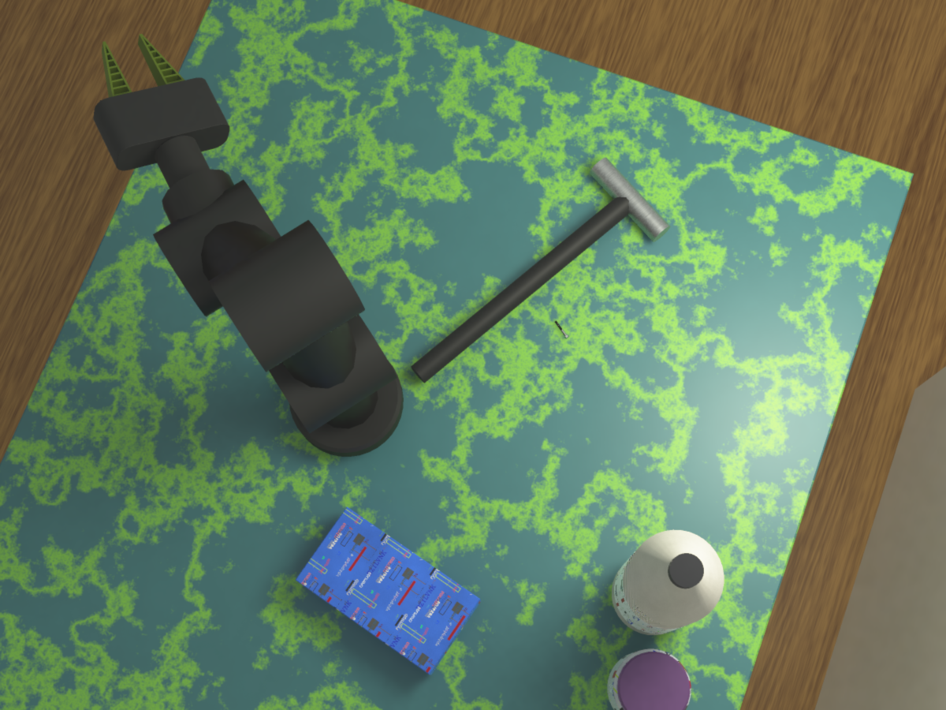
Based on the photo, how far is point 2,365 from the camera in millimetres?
2501

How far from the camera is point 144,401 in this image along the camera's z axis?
160.5cm

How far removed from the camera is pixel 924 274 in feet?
8.196

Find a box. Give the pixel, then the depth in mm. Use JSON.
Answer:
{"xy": [389, 590], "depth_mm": 1507}

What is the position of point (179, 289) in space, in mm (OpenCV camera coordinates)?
(-339, -75, 1634)

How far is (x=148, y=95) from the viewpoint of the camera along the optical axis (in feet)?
4.693

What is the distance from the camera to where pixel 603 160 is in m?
1.631

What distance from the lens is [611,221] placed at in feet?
5.304

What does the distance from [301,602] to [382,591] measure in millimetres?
102

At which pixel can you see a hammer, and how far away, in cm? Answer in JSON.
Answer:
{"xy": [549, 265], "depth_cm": 160.4}

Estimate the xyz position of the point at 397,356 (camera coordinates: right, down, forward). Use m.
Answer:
(-0.086, 0.002, 1.610)

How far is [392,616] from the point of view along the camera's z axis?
1501mm

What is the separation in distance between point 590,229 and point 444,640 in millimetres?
489

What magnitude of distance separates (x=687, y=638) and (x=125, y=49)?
166.3 cm

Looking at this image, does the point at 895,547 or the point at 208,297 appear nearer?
the point at 208,297

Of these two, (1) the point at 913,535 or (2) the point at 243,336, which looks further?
(1) the point at 913,535

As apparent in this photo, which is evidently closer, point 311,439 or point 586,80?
point 311,439

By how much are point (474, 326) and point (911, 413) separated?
3.655 feet

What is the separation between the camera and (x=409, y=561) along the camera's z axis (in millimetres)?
1514
